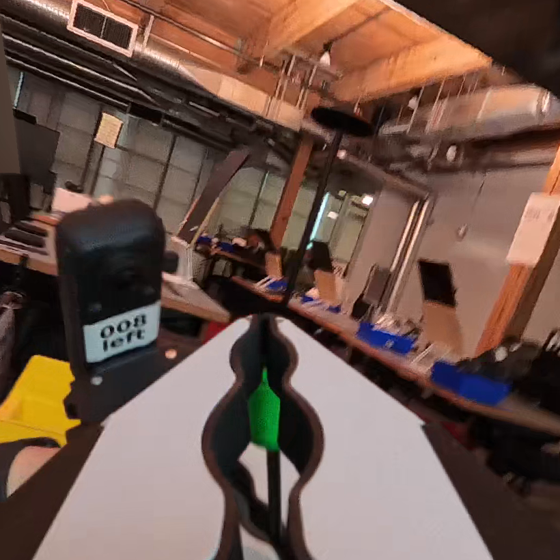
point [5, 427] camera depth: 46.0 cm.
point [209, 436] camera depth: 9.0 cm.
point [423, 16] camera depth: 323.4 cm.
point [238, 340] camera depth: 11.8 cm.
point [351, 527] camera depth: 7.2 cm.
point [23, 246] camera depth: 176.4 cm.
